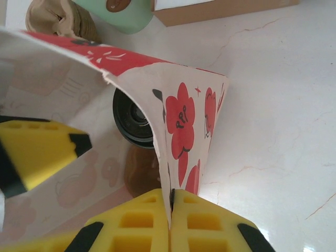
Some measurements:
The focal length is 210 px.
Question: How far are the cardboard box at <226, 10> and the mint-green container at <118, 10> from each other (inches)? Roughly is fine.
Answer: 7

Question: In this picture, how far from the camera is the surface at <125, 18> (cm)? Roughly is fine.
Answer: 35

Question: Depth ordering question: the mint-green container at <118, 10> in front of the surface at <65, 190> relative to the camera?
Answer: No

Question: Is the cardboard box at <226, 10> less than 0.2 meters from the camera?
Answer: No

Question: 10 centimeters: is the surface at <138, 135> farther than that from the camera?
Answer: Yes

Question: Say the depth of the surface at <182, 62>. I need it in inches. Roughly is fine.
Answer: 14

